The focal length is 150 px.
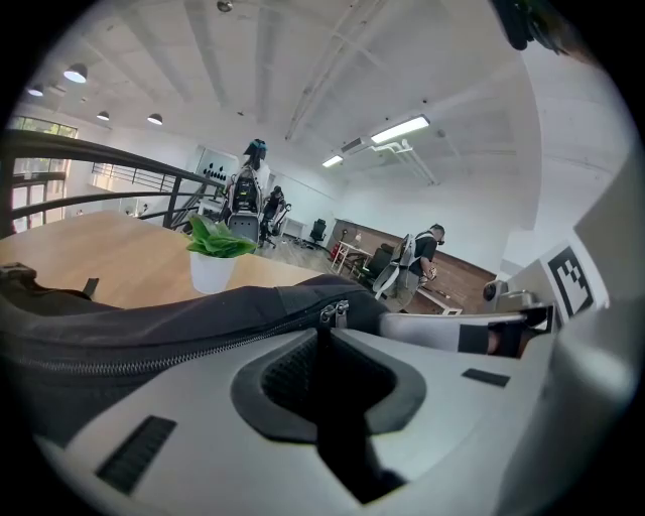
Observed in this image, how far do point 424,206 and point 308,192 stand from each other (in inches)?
149.91

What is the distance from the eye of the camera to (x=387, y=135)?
6.692 feet

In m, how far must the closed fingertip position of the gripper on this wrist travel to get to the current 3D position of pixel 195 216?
0.32

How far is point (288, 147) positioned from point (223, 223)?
5617mm

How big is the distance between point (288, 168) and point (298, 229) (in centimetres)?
217.1

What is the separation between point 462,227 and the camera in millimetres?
2028

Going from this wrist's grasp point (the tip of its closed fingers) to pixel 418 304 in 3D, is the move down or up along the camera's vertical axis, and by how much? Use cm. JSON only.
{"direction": "down", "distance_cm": 78.8}

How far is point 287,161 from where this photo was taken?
15.350 feet

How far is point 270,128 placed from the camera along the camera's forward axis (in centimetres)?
402.4

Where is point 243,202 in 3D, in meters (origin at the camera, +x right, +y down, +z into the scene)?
(-0.742, -0.502, 1.279)

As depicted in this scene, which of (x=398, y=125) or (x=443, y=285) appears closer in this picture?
(x=398, y=125)

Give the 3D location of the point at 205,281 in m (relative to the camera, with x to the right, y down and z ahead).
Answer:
(-0.241, 0.053, 0.263)

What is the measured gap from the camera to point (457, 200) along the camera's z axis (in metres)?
2.15

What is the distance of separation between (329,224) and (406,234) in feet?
10.34

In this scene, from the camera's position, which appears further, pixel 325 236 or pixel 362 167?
pixel 325 236

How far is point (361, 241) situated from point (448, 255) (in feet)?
7.73

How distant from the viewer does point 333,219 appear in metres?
5.66

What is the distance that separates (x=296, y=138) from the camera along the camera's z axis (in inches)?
163.42

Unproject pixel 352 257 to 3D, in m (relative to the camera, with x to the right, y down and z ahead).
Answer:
(0.780, 0.044, 4.017)

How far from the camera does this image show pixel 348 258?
4.05 m

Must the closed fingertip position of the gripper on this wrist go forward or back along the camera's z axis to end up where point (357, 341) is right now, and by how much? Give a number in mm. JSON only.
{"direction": "back", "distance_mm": 28}

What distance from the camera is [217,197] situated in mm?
2229

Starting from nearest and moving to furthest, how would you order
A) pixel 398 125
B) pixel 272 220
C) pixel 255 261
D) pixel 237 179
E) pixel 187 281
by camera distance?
pixel 187 281 → pixel 255 261 → pixel 237 179 → pixel 398 125 → pixel 272 220

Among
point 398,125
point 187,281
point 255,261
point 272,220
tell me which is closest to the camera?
point 187,281

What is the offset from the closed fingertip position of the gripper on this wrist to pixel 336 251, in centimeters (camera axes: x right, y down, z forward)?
(36.9, -18.1, 426.5)

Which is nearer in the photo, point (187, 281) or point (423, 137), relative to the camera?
point (187, 281)

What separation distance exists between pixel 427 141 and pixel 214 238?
131.77 inches
